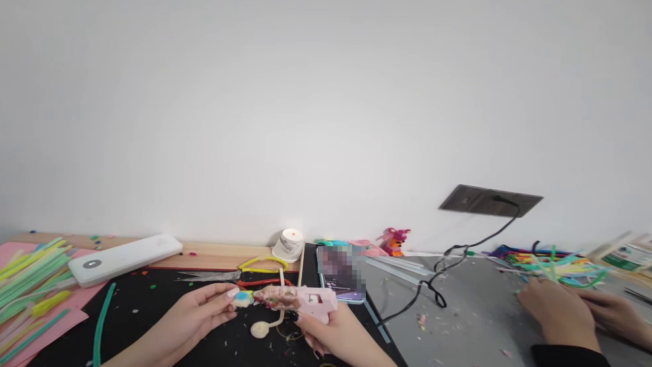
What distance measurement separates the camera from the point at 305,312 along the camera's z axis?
0.842 feet

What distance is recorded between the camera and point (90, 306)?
241 mm

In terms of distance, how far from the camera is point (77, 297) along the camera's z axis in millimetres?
246

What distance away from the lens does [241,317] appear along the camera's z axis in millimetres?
293

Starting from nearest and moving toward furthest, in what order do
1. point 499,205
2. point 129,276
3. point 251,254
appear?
point 129,276, point 251,254, point 499,205

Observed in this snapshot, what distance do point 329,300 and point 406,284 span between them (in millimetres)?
292

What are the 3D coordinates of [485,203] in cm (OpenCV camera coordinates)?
(37.8, 6.7, 56.3)

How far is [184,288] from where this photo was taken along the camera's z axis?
12.19 inches

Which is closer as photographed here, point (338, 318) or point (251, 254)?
point (338, 318)

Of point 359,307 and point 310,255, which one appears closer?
point 359,307

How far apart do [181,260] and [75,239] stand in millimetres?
223

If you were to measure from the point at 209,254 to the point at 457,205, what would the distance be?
583 millimetres

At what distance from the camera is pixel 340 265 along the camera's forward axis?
432 mm

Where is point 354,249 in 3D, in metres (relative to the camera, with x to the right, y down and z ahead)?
(0.065, 0.214, 0.511)

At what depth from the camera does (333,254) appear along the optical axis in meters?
0.491

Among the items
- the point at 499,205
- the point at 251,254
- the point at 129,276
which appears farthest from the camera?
the point at 499,205

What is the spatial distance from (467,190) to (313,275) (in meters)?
0.420

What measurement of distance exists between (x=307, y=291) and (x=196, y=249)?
286 mm

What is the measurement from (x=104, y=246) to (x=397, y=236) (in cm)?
63.8

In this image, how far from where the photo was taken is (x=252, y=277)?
369 mm

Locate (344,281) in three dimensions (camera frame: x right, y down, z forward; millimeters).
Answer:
(34, 264, 417)

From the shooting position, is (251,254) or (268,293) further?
(251,254)

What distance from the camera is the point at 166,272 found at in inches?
12.84
